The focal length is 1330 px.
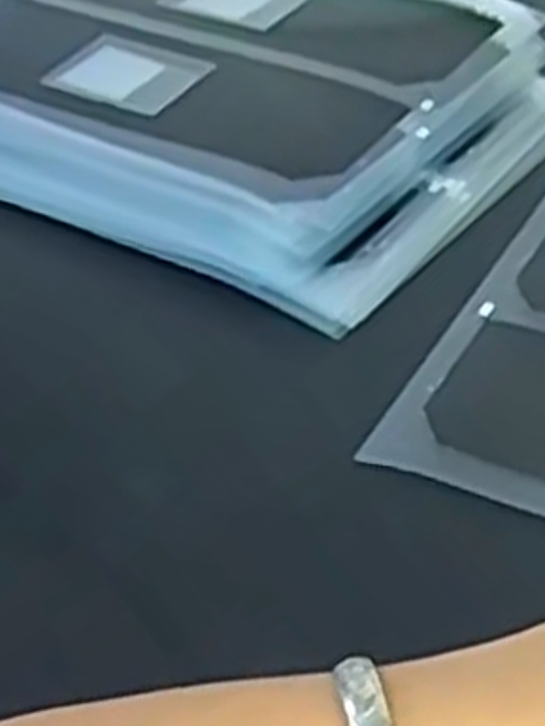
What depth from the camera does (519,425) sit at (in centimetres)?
49.2

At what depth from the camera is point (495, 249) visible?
582mm

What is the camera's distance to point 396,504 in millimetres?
468

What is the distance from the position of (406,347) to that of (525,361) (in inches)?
1.85

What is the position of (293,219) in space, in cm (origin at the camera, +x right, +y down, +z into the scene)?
(0.9, -5.8, 55.7)

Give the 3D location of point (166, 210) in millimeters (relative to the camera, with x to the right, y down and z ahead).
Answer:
(-45, -64, 581)

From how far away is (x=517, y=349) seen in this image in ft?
1.728

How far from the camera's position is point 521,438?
487 millimetres

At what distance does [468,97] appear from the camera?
2.043 feet

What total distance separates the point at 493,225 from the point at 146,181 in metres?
0.152

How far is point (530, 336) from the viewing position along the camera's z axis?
0.532 m

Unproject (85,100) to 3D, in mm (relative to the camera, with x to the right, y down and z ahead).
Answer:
(-83, -115, 618)

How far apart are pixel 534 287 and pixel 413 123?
0.096m

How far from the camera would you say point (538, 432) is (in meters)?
0.489

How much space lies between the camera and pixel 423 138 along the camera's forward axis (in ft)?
1.970
